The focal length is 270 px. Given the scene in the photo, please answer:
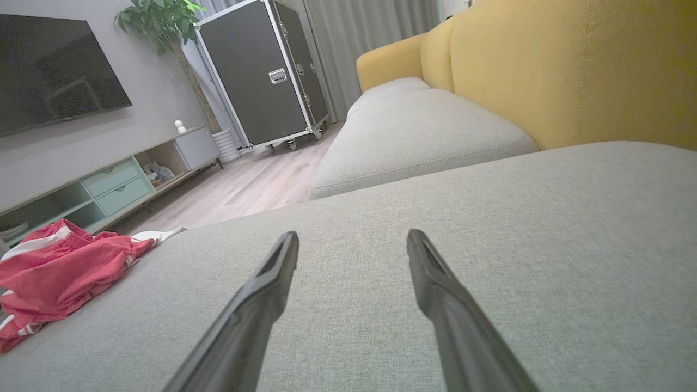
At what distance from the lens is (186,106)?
3.142m

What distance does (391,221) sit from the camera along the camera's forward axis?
32.9 cm

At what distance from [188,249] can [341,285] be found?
0.324 m

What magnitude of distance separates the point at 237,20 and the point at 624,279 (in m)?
2.939

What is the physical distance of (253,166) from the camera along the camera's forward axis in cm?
274.8

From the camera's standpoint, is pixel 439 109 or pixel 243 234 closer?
pixel 243 234

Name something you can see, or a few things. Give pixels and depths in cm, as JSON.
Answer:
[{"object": "garment", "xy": [60, 272], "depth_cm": 36.6}]

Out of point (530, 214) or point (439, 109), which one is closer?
point (530, 214)

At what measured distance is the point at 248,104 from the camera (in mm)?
2614

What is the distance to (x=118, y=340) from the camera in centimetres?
28.8

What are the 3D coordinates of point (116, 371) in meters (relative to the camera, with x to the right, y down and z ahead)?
(-0.227, 0.151, 0.251)

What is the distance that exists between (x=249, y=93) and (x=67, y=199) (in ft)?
5.415

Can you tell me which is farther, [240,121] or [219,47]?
[240,121]

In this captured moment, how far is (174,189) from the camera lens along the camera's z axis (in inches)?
113.92

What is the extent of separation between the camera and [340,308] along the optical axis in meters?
0.234

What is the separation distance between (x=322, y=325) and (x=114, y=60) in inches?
133.87

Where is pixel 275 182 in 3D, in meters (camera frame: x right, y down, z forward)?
(-0.552, -0.269, 2.029)

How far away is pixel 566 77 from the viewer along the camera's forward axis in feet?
1.619
